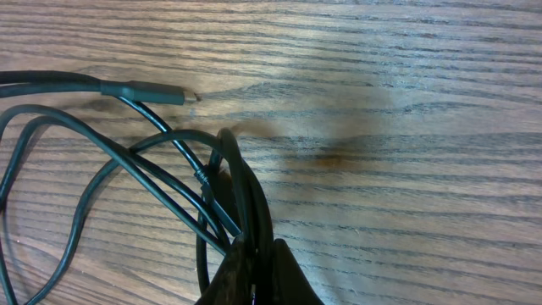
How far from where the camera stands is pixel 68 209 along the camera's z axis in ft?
0.574

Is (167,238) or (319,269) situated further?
(167,238)

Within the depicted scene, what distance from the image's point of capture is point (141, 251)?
0.165 m

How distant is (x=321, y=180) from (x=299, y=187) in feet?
0.038

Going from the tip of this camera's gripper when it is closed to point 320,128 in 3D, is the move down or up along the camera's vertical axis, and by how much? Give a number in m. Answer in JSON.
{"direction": "up", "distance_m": 0.046}

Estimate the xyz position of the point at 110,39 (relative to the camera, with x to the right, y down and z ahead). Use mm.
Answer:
(-87, -62, 150)

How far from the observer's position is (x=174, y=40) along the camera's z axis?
0.141 m

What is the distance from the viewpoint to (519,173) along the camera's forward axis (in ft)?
0.369

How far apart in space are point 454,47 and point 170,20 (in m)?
0.132

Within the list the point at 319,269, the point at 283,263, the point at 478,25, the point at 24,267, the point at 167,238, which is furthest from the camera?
the point at 24,267

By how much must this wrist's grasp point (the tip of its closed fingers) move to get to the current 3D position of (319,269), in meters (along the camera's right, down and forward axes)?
(0.026, 0.026, 0.044)

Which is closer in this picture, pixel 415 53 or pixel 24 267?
pixel 415 53

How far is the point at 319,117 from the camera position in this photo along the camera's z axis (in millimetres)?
129

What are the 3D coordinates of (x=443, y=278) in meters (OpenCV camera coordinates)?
(0.081, 0.059, 0.125)

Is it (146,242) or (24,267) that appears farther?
(24,267)

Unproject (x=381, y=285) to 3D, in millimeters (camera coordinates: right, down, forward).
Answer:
(55, 65, 133)

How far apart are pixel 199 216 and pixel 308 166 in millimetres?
63

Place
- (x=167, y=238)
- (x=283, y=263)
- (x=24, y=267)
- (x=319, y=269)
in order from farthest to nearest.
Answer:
(x=24, y=267)
(x=167, y=238)
(x=319, y=269)
(x=283, y=263)

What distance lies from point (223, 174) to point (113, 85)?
0.226 ft

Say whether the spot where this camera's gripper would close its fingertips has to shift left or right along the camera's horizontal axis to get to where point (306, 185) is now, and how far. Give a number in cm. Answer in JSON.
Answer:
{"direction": "right", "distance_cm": 1.9}

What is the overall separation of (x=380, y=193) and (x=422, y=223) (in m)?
0.023

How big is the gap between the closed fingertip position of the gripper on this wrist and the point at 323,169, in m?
0.052

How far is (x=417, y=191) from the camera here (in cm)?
12.3

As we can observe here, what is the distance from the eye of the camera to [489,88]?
111mm

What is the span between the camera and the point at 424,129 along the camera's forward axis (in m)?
0.119

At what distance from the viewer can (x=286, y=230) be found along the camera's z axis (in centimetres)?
14.0

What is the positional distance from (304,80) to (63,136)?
150 mm
